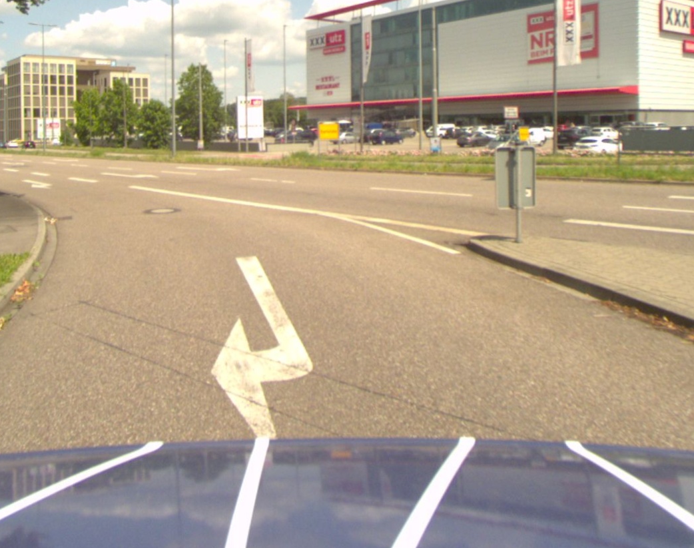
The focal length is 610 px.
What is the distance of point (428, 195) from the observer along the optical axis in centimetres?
1440

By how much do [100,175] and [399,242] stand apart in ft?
60.8

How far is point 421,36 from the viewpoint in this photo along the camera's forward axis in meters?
49.0

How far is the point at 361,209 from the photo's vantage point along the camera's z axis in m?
12.6

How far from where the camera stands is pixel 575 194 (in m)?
13.7

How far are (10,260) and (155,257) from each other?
1.91 m

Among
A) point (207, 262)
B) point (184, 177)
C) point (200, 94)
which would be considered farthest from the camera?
point (200, 94)

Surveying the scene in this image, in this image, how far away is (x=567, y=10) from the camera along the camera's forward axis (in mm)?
33349

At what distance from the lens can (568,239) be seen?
9259 millimetres

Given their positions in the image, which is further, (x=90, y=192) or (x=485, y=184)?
(x=90, y=192)

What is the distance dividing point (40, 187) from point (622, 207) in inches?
679

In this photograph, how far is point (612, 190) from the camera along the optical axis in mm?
14355

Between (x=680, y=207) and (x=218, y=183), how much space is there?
485 inches

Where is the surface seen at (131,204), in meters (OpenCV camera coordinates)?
(-5.29, -1.61, 14.18)

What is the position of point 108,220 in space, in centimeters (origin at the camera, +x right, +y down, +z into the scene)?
(-481, -102, 1171)

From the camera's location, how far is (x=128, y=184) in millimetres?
19467

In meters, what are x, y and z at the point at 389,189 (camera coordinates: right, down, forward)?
(1.01, -2.20, 15.86)

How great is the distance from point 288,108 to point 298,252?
5859cm

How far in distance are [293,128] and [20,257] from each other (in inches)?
2158

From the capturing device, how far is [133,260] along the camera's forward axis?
26.7ft

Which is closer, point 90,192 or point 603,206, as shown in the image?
point 603,206

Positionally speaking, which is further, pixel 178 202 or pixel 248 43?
pixel 248 43

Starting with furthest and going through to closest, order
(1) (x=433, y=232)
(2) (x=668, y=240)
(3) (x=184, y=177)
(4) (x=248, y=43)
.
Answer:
(4) (x=248, y=43), (3) (x=184, y=177), (1) (x=433, y=232), (2) (x=668, y=240)
